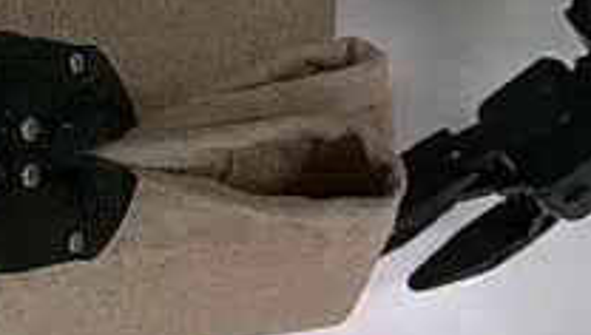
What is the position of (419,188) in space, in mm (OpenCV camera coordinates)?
(63, 11, 311)

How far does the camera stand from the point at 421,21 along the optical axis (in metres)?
0.339

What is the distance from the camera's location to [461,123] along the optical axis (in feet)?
1.241

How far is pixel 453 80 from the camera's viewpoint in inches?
14.29

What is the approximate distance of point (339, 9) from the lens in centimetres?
31.9

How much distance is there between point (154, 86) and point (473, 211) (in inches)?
9.25

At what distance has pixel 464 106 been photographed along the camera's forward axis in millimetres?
374

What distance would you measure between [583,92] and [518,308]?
0.253 meters

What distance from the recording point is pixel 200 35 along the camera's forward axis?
28.5 centimetres

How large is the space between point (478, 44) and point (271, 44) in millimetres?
136

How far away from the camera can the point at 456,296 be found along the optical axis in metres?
0.440

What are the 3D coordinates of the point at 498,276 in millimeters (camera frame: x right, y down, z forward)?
(151, 81, 449)

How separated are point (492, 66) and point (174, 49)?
0.641 feet

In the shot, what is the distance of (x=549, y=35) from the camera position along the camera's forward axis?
14.74 inches

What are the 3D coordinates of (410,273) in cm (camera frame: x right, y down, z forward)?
(7.3, 6.7, 38.6)

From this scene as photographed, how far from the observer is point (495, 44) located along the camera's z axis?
0.362 metres
